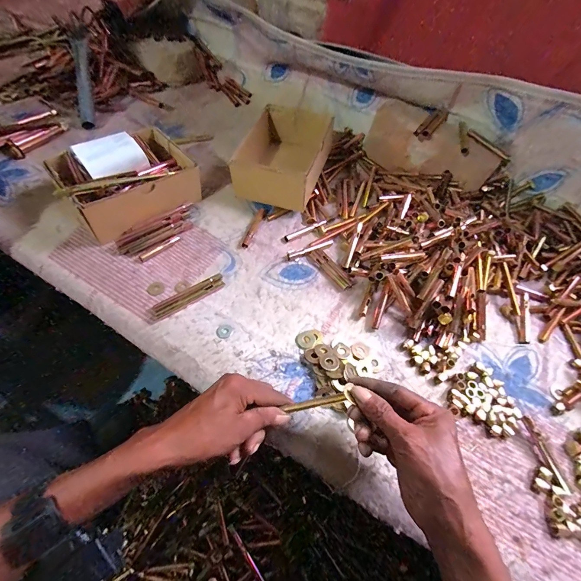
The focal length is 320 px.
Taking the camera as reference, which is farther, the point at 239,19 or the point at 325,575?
the point at 239,19

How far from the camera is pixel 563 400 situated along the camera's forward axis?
41.7 centimetres

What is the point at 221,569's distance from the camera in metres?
0.480

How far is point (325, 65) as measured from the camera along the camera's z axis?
2.006ft

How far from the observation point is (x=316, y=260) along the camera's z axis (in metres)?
0.508

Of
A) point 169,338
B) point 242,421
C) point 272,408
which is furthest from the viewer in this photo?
point 169,338

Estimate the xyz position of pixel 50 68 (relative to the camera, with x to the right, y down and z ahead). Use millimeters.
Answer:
(-511, -473, 672)

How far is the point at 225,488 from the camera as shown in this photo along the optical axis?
54.2cm

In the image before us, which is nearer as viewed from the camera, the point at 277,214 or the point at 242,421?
the point at 242,421

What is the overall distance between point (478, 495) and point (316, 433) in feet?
0.619

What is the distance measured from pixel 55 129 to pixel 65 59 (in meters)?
0.236

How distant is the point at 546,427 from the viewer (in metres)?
0.402

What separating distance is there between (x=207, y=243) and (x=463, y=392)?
1.395 ft

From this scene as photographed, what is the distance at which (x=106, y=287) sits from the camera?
44.3cm

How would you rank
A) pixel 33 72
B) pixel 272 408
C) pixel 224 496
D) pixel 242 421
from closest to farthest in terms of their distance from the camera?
pixel 242 421, pixel 272 408, pixel 224 496, pixel 33 72

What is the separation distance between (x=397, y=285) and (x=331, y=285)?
0.098 meters

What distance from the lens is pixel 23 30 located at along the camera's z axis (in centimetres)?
74.9

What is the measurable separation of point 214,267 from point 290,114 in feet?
1.122

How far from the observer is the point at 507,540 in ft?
1.061

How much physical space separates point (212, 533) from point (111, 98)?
82.8 cm

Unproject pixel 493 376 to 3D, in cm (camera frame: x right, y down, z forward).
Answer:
(27.4, 11.7, 42.7)

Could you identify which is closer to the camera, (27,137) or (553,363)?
(553,363)

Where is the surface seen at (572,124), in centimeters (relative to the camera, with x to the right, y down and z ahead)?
(48.6, -28.6, 54.4)
